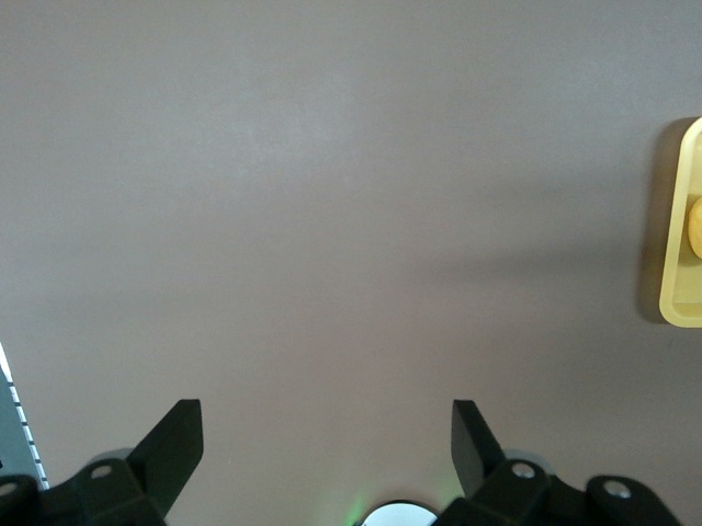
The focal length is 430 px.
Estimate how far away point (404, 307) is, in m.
0.602
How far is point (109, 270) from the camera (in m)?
0.655
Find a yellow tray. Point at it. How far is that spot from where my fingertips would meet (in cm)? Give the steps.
Where the fingertips would meet: at (327, 428), depth ≈ 16.4 cm
Yellow tray: at (681, 287), depth ≈ 54.2 cm
Ahead = object depth − fingertip depth = 54.2 − 16.4 = 37.8 cm
Right of the fingertips ≈ 43.2 cm
Down from the fingertips ≈ -3.6 cm
Total distance = √(ahead² + right² + down²) = √(37.8² + 43.2² + (-3.6)²) = 57.5 cm
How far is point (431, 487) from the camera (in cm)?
66.8
